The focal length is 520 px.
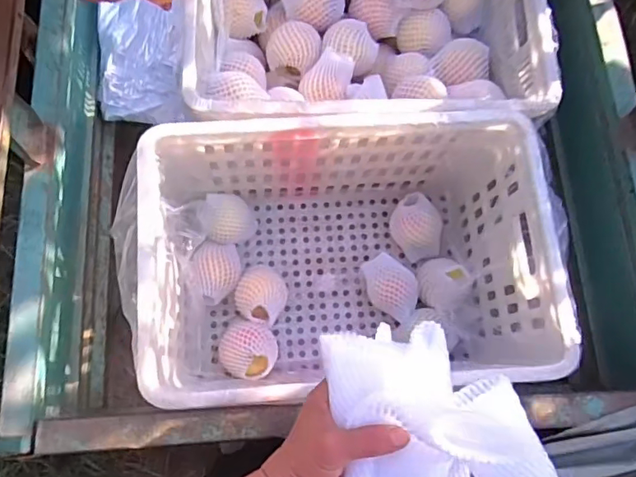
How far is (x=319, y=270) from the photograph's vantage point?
37.50 inches

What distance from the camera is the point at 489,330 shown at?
34.42 inches

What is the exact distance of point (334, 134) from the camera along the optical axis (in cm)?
71.3

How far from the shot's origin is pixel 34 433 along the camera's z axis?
584 millimetres

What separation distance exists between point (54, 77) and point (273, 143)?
318mm

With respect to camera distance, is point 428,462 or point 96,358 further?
point 96,358

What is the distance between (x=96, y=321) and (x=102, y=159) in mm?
294

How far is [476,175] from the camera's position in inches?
34.25

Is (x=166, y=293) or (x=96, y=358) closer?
(x=166, y=293)

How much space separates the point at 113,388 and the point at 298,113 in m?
0.560

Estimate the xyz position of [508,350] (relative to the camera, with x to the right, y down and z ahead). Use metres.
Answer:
(0.292, 0.172, 0.818)

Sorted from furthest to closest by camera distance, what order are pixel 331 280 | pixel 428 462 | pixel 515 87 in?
pixel 331 280, pixel 515 87, pixel 428 462

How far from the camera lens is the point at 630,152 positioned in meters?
0.774

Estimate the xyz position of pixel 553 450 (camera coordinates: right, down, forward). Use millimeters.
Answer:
(287, 259, 653)

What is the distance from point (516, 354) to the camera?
799 mm

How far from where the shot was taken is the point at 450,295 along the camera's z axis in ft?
2.744

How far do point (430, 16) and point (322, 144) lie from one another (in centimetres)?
37.0

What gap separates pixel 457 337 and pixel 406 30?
1.817ft

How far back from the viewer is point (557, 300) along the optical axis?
67.2 centimetres

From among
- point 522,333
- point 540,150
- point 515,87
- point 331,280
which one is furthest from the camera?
point 331,280

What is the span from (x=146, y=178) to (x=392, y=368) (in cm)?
42.5

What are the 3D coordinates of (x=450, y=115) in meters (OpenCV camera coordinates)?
(0.179, -0.167, 0.717)
